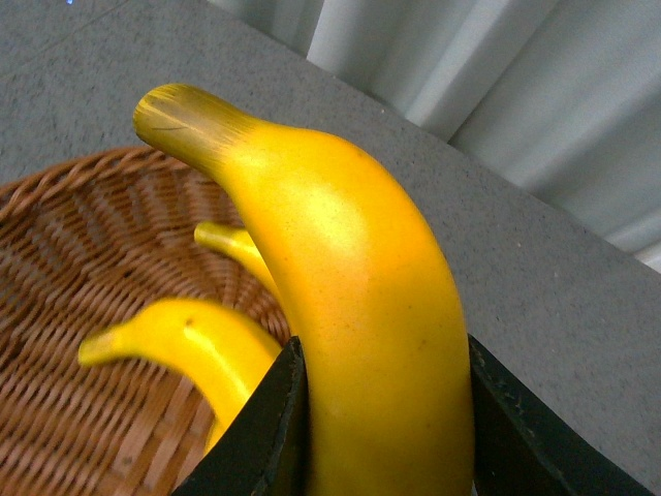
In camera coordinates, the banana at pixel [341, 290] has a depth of 0.077 m.
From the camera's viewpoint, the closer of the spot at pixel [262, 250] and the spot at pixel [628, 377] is the spot at pixel [262, 250].
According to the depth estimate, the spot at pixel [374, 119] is 0.398 m from the camera.
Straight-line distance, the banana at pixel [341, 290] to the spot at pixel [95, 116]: 0.306 m.
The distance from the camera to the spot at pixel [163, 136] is 0.100 m.
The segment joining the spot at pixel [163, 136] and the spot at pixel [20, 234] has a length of 0.150 m.
